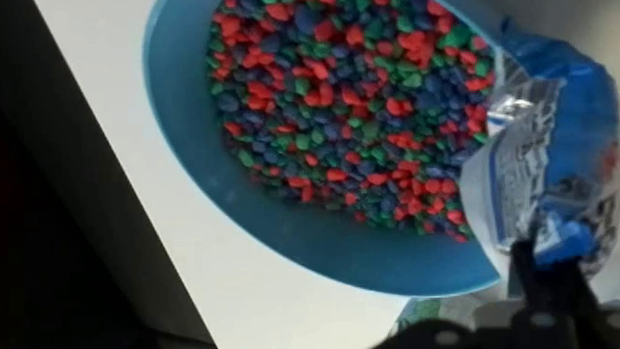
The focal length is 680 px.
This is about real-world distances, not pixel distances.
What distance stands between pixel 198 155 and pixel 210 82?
1.38 inches

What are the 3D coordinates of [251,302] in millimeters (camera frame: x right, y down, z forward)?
(-45, 100, 538)

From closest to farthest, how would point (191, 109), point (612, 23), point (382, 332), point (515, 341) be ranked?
point (515, 341)
point (612, 23)
point (191, 109)
point (382, 332)

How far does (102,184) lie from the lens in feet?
3.526

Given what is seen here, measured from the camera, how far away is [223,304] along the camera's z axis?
560 millimetres

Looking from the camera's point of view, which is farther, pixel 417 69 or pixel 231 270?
pixel 231 270

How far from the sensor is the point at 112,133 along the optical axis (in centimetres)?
45.0

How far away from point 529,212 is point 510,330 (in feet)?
0.132

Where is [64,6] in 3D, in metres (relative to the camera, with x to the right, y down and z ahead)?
(-0.127, -0.088, 0.392)

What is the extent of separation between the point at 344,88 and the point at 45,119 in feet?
2.713

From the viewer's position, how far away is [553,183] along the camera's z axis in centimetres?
14.7

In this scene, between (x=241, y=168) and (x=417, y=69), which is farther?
(x=241, y=168)

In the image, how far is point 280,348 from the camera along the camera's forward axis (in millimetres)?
575

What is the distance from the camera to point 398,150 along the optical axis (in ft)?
0.978

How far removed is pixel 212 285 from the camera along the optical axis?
544 mm

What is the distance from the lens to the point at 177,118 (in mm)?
316

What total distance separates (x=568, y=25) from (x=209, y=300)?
0.387m

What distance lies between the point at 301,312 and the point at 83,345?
824 mm

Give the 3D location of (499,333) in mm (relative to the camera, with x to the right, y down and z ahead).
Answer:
(36, 31, 126)

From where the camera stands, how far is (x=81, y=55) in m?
0.413

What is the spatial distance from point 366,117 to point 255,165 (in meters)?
0.066

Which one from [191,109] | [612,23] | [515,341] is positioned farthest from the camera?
[191,109]

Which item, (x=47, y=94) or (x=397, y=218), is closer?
(x=397, y=218)
